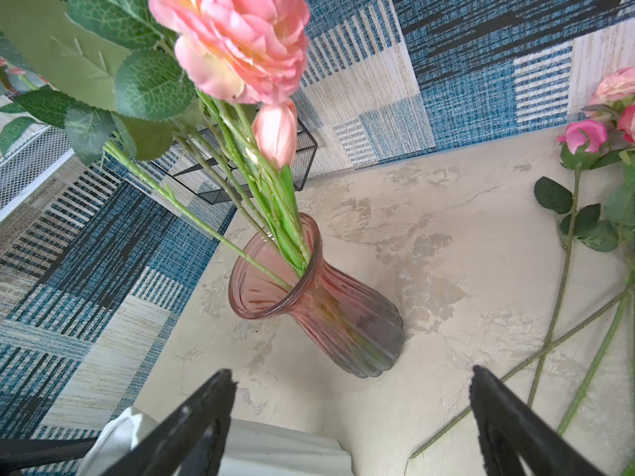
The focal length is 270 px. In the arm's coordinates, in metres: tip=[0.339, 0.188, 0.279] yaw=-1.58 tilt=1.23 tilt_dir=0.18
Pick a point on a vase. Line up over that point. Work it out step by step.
Vase: pixel (345, 314)
Going straight down, the gripper lands at: (475, 448)
Gap right in the picture ≈ -0.077 m
Gap up in the picture ≈ 0.098 m
Picture right, in the arm's axes = (cos(yaw), sin(yaw)) = (cos(-1.58), sin(-1.58)) = (-0.009, -1.000)
Picture up, in the arm's axes = (-sin(yaw), cos(yaw)) = (1.000, -0.009)
Move = gap right · picture right + gap up · picture up = -0.077 · (-0.009, -1.000) + 0.098 · (1.000, -0.009) = (0.099, 0.076) m
Target = tip + move = (0.339, 0.188) + (0.099, 0.076) = (0.438, 0.264) m
Distance to move = √(0.099² + 0.076²) = 0.125 m
Lined up to begin with (within 0.02 m)? 0.125 ≥ 0.02, so no
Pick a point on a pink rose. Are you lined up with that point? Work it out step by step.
Pink rose: pixel (241, 43)
Going straight down, the gripper lands at: (475, 448)
Gap right in the picture ≈ -0.008 m
Gap up in the picture ≈ 0.111 m
Picture right, in the arm's axes = (cos(yaw), sin(yaw)) = (cos(-1.58), sin(-1.58)) = (-0.009, -1.000)
Picture up, in the arm's axes = (-sin(yaw), cos(yaw)) = (1.000, -0.009)
Move = gap right · picture right + gap up · picture up = -0.008 · (-0.009, -1.000) + 0.111 · (1.000, -0.009) = (0.111, 0.007) m
Target = tip + move = (0.339, 0.188) + (0.111, 0.007) = (0.450, 0.195) m
Distance to move = √(0.111² + 0.007²) = 0.111 m
Lined up (within 0.02 m)? 0.111 ≥ 0.02, so no
